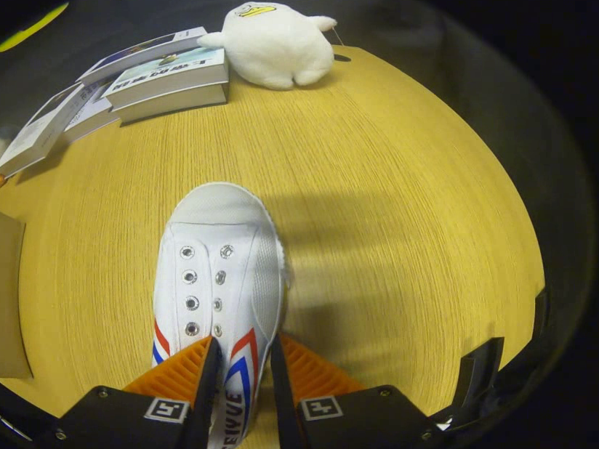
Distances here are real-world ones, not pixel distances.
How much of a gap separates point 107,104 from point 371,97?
0.404 metres

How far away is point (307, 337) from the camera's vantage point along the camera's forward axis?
163 millimetres

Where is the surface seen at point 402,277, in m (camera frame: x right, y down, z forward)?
(0.091, 0.049, 0.188)

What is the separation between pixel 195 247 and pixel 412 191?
0.208m

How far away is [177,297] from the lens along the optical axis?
125mm

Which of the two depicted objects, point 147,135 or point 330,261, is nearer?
point 330,261

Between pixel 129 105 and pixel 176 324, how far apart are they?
0.313 m

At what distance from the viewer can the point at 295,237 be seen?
0.639ft

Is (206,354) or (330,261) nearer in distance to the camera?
(206,354)

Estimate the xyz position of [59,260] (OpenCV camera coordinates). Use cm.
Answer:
(-26.9, 3.9, 16.5)

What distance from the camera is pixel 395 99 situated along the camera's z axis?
0.298 m

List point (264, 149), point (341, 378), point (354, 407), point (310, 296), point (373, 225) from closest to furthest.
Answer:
point (354, 407) → point (341, 378) → point (310, 296) → point (373, 225) → point (264, 149)

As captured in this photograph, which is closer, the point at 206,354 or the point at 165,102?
the point at 206,354

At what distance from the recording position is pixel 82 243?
17.8cm

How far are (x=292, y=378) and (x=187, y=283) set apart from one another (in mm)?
87

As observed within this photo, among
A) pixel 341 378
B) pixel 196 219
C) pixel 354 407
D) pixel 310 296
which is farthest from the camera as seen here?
pixel 310 296

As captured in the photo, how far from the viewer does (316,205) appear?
20.8 cm

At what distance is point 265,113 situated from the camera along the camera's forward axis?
0.854ft

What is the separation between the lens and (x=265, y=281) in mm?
135

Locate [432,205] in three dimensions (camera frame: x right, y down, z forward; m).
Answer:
(0.139, -0.026, 0.219)

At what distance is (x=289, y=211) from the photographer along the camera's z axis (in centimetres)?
20.5

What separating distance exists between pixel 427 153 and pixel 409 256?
15.3 centimetres

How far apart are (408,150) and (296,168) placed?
13.9 cm
